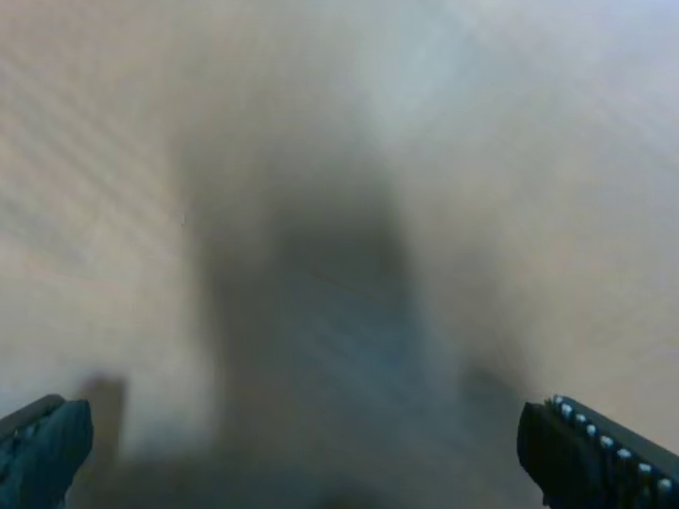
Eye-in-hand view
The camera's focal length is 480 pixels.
Q1. Tell me the distance from the viewpoint to the point at (173, 281).
A1. About 13.0 centimetres.

Q2. Tell me the distance from the viewpoint to the point at (378, 420).
A2. About 13.3 centimetres.

Q3. Tell me the distance from the viewpoint to the point at (149, 41).
A3. About 16.0 centimetres.

Q4. Tell me the distance from the viewpoint to the point at (50, 471).
A4. About 8.4 centimetres.

Q5. Tell me the distance from the viewpoint to the point at (419, 326).
A5. About 15.0 centimetres.

Q6. Tell me the distance from the viewpoint to the point at (6, 189).
A6. About 12.4 centimetres.

Q7. How far does the camera sit from the point at (248, 78)?
A7. 16.7 centimetres or so.

